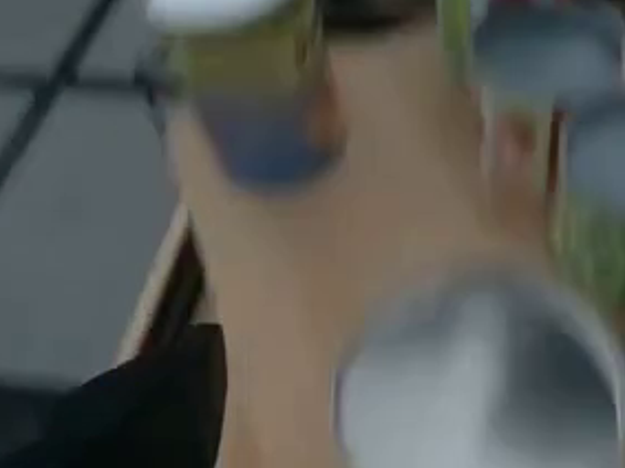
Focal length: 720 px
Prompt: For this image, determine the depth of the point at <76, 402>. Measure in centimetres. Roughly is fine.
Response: Somewhere near 8 centimetres.

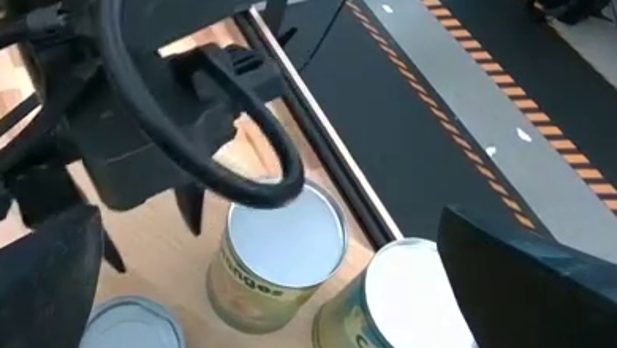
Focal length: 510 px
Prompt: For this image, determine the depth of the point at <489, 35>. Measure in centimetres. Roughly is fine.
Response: Somewhere near 222 centimetres.

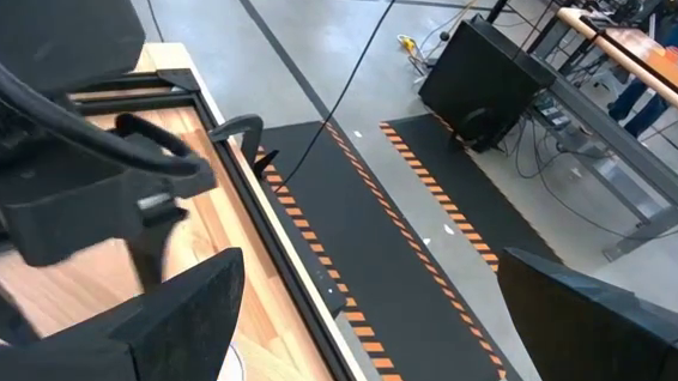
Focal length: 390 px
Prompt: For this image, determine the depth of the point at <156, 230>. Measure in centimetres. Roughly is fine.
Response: Somewhere near 24 centimetres.

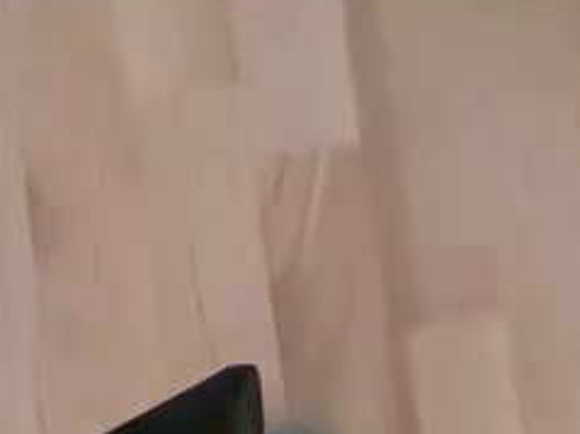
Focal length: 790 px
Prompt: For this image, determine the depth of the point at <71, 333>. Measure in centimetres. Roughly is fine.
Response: Somewhere near 33 centimetres.

